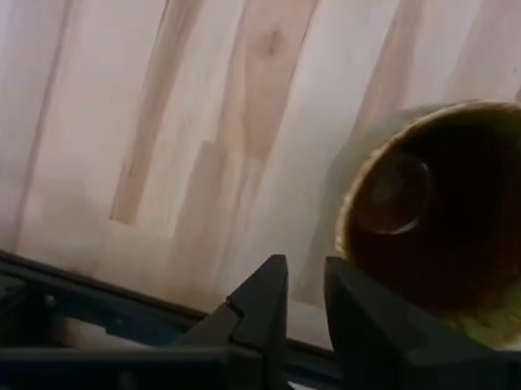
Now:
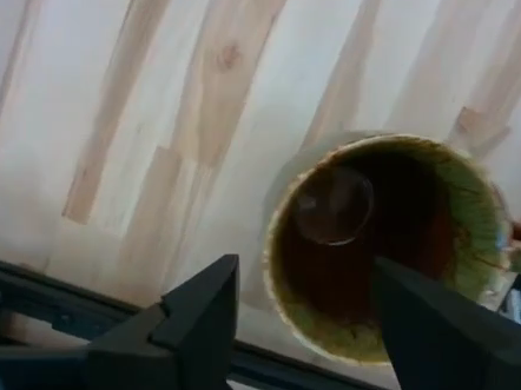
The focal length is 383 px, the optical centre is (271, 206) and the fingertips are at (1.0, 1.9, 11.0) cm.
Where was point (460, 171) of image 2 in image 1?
out of view
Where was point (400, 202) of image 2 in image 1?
[464, 183]
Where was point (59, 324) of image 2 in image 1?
[113, 328]
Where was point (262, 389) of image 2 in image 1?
[319, 389]
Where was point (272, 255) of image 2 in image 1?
[344, 244]
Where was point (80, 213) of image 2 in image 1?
[127, 216]
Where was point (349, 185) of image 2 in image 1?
[402, 170]
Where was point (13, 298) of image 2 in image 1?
[67, 303]
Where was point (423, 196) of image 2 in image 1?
[495, 173]
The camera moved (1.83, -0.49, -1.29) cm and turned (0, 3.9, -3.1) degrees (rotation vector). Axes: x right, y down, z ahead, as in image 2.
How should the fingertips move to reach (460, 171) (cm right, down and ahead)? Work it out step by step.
Same point in image 1: out of view, so can't triangulate
Depth ≈ 16.6 cm
Right of the camera = (x - centre x) × depth / focal length = (460 - 271) × 16.6 / 383 = 8.2 cm
Down from the camera = (y - centre y) × depth / focal length = (171 - 206) × 16.6 / 383 = -1.5 cm
From the fingertips = (right, down, depth) - fingertips = (8.2, -1.5, 16.6) - (1.0, 1.9, 11.0) = (7.2, -3.4, 5.6) cm
Between the fingers? no
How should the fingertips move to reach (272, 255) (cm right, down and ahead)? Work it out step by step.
Same point in image 1: (344, 244)
Lens distortion: small
With the camera's turn undone = (344, 244) rotated by (0, -3.9, 3.1) degrees = (315, 247)
Shift in x = 315 - 272 = 43 px
Pixels from centre = 315 - 271 = 44 px
Depth = (focal length × move right - pixels from centre × move ahead) / shift = (383 × 1.83 - 44 × (-1.29)) / 43 = (700.89 - (-56.76)) / 43 = 757.65 / 43 = 17.6 cm
Right of the camera = (x - centre x) × depth / focal length = (272 - 271) × 17.6 / 383 = 0.0 cm
Down from the camera = (y - centre y) × depth / focal length = (255 - 206) × 17.6 / 383 = 2.3 cm
From the fingertips = (right, down, depth) - fingertips = (0.0, 2.3, 17.6) - (1.0, 1.9, 11.0) = (-1.0, 0.4, 6.6) cm
Between the fingers? no
